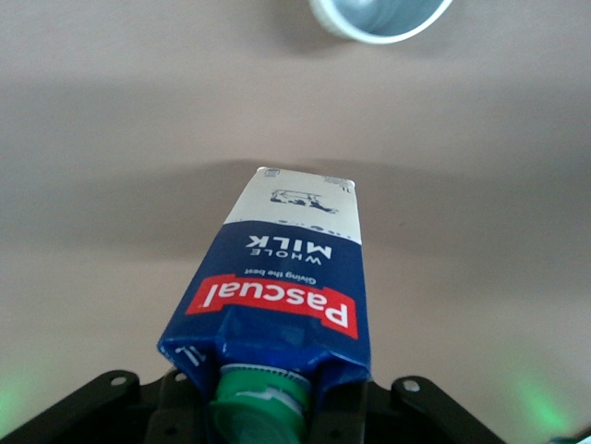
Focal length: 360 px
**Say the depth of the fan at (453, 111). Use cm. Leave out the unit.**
can't see any fan

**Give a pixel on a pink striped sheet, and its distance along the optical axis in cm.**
pink striped sheet not found

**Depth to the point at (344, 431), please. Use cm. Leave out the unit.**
8.5

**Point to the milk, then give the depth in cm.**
(287, 277), 12.1 centimetres

